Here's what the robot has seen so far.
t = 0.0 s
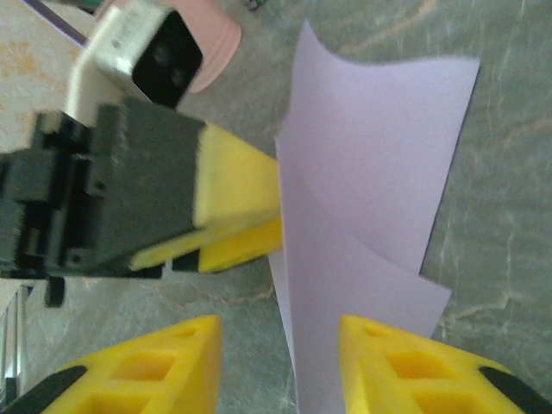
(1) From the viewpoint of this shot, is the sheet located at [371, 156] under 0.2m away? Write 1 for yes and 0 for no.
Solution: 1
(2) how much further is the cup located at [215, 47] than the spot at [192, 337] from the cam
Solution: The offset in depth of the cup located at [215, 47] relative to the spot at [192, 337] is 0.263m.
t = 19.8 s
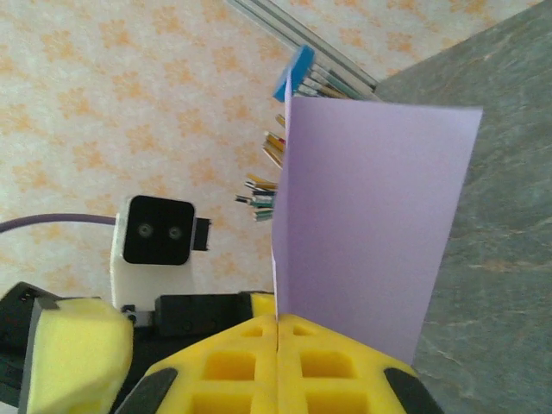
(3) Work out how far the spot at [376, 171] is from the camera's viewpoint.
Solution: The camera's distance to the spot at [376, 171] comes out to 0.118m.
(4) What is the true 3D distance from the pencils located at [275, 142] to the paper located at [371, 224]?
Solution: The pencils located at [275, 142] and the paper located at [371, 224] are 0.291m apart.
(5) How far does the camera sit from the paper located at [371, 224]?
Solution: The estimated depth of the paper located at [371, 224] from the camera is 0.118m.
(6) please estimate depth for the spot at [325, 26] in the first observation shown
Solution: From where the picture was taken, the spot at [325, 26] in the first observation shown is about 0.253m away.
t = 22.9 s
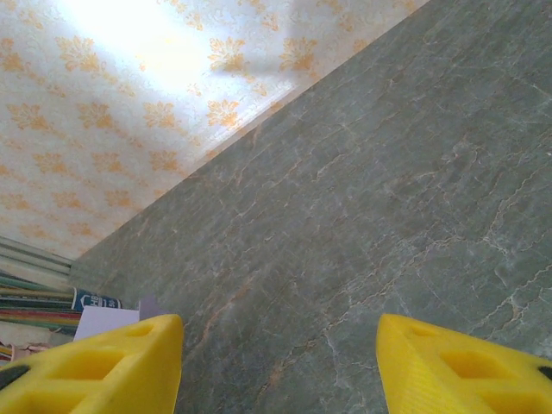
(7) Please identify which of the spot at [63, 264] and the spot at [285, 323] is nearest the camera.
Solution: Of the spot at [63, 264] and the spot at [285, 323], the camera is closer to the spot at [285, 323].
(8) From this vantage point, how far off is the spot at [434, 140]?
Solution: The distance between the lens and the spot at [434, 140] is 0.304m.
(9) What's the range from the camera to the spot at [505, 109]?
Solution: The camera depth at the spot at [505, 109] is 0.274m.
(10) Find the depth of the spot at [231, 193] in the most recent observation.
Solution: From where the picture was taken, the spot at [231, 193] in the most recent observation is about 0.470m away.
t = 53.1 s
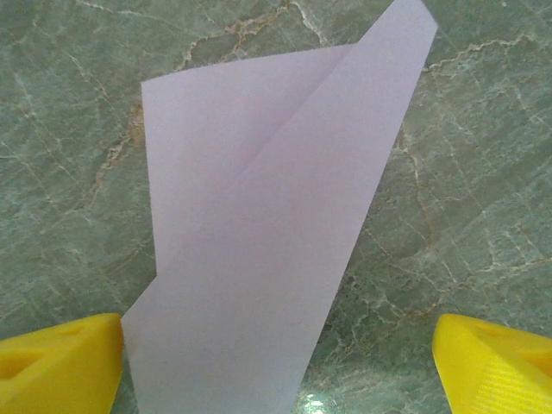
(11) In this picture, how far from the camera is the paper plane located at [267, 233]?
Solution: The paper plane located at [267, 233] is at a depth of 0.110m.
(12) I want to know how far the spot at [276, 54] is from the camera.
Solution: The picture puts the spot at [276, 54] at a depth of 0.108m.
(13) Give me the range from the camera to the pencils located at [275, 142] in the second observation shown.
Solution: The estimated depth of the pencils located at [275, 142] in the second observation shown from the camera is 0.395m.
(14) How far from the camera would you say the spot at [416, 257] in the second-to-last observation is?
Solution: Seen from the camera, the spot at [416, 257] in the second-to-last observation lies at a depth of 0.266m.
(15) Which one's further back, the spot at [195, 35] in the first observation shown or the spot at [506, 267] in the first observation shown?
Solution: Of the spot at [195, 35] in the first observation shown and the spot at [506, 267] in the first observation shown, the one with the larger depth is the spot at [195, 35] in the first observation shown.
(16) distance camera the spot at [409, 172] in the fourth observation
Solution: The spot at [409, 172] in the fourth observation appears at a camera distance of 0.108m.
